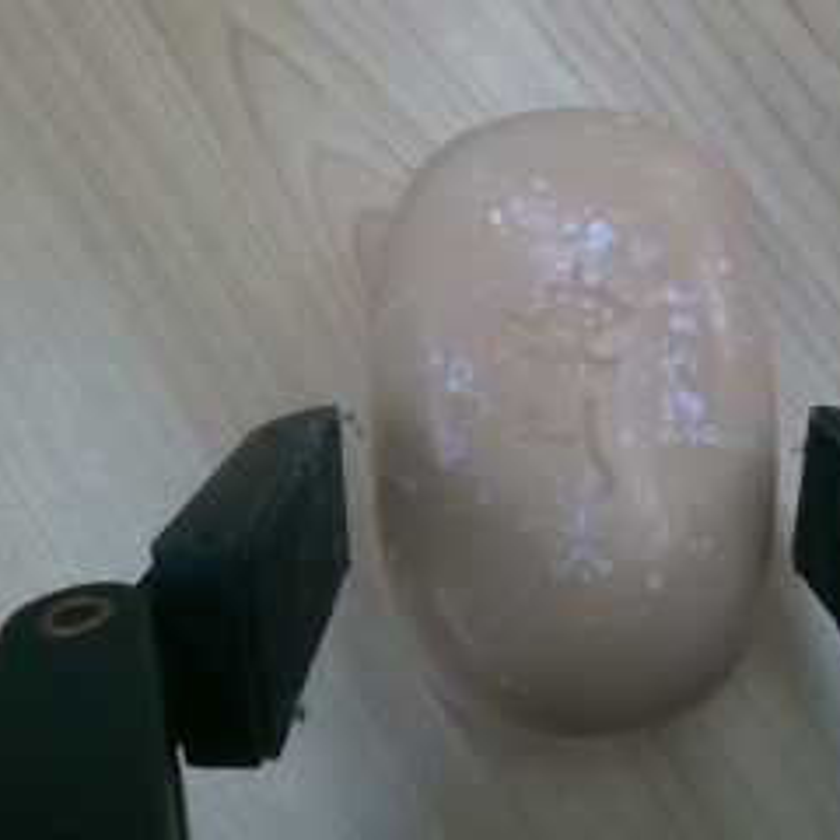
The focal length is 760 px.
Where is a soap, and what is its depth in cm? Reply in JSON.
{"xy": [572, 390], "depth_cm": 8.3}
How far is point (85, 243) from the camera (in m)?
0.141
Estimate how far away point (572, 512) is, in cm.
9.7
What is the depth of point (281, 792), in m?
0.122
